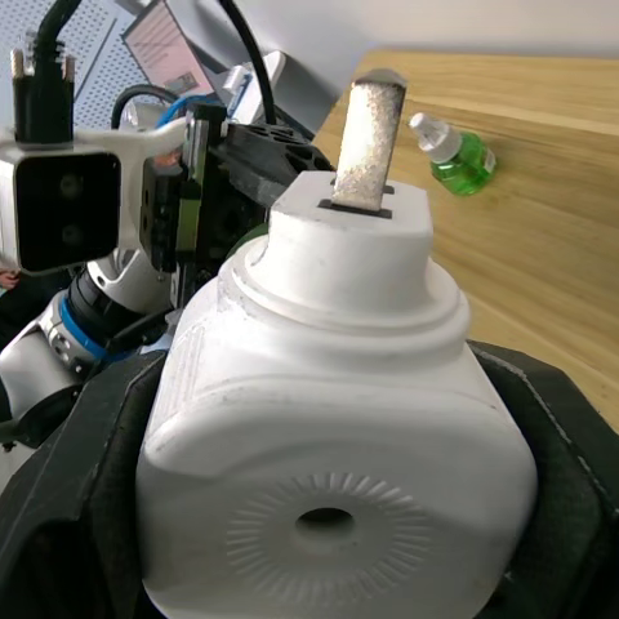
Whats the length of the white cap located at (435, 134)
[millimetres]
I'd put the white cap located at (435, 134) at 44 millimetres.

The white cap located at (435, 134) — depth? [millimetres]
Looks like 382 millimetres.

